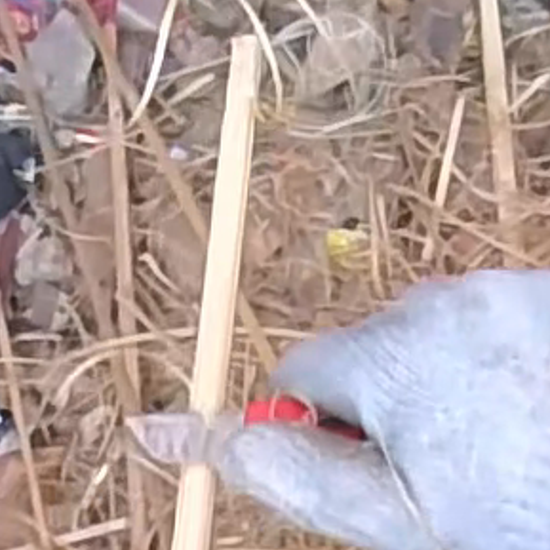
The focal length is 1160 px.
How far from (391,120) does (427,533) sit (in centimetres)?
68.3

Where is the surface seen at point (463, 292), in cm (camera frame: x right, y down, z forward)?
(6.1, 0.5, 37.5)

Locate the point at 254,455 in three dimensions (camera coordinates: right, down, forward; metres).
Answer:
(-0.006, 0.056, 0.363)

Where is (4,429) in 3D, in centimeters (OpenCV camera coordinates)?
(-21.6, 12.2, 93.8)

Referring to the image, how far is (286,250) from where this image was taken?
0.961 metres

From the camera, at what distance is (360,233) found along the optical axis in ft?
3.146

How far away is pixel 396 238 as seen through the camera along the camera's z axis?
937 mm

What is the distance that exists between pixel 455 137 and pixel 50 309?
375 millimetres

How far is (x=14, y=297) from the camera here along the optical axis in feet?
3.257

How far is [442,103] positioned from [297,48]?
0.158 meters

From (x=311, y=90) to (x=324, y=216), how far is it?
134mm

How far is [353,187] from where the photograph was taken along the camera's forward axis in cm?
97.2

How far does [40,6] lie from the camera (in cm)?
110.2

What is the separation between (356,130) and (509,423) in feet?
2.203

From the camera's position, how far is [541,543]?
342 mm

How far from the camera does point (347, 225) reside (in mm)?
964

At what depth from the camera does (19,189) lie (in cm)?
100.5
